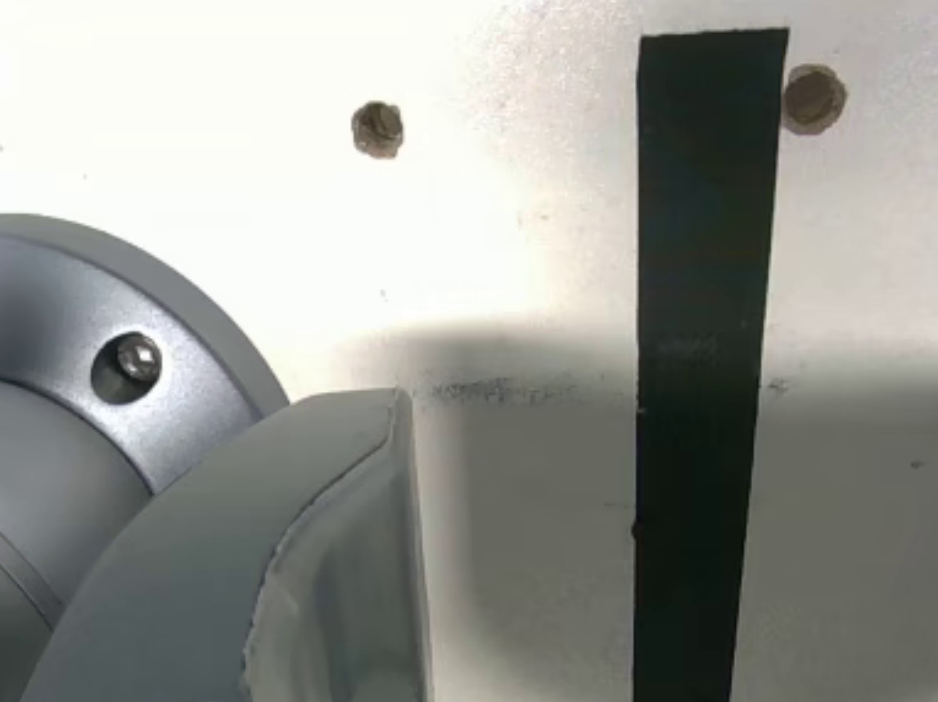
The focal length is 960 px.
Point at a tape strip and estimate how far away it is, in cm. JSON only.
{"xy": [705, 386], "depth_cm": 16.4}
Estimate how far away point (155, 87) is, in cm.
16.0
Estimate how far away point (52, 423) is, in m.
0.176
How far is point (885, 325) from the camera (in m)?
0.150
